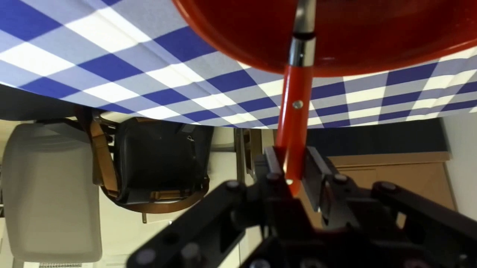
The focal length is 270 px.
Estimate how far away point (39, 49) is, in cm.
22.5
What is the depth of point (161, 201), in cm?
97.3
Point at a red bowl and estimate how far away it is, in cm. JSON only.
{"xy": [380, 34], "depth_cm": 15.4}
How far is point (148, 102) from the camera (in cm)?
34.2
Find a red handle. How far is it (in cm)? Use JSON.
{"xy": [290, 142], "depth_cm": 15.4}
